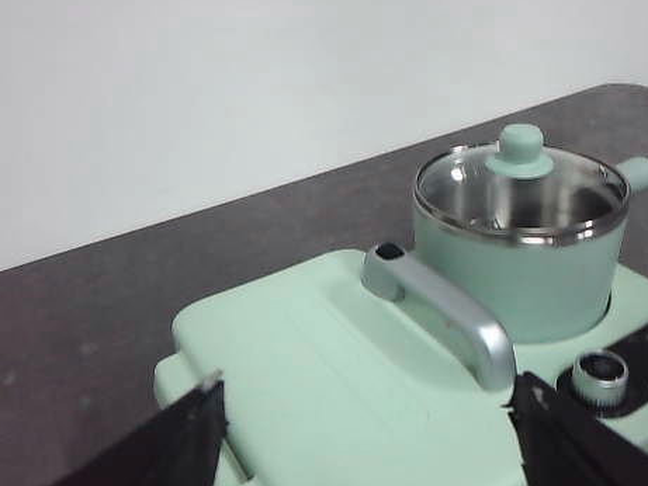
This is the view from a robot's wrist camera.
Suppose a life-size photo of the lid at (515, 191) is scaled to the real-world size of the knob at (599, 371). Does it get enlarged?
no
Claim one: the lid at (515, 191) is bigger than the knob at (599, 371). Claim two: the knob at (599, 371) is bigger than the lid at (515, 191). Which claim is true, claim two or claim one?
claim one
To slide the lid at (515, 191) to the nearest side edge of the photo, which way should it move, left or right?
right
